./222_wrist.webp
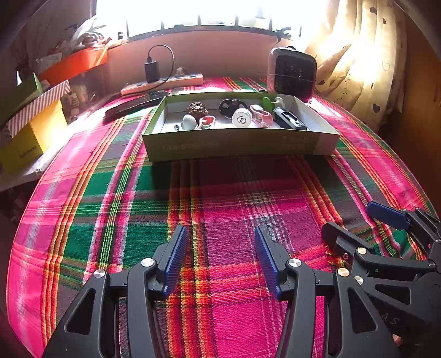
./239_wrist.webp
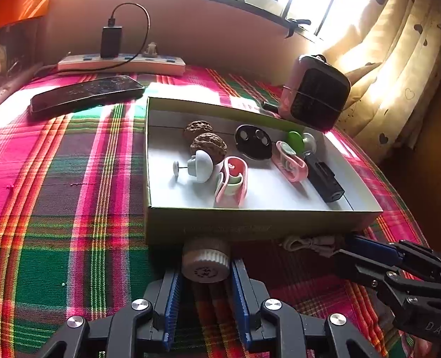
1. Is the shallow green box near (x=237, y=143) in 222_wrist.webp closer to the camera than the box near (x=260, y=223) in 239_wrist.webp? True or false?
false
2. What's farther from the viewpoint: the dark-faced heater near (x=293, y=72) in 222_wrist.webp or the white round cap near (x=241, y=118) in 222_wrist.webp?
the dark-faced heater
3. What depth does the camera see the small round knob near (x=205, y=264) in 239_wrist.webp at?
4.1 inches
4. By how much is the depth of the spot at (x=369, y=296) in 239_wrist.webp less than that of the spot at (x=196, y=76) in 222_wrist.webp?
11.1 inches
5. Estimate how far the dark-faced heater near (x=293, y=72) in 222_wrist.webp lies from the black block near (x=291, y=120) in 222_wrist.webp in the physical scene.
6.9 inches
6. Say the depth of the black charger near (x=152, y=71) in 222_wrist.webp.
15.2 inches
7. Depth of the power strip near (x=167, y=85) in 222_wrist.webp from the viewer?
16.2 inches
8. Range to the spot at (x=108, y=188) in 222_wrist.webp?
6.2 inches
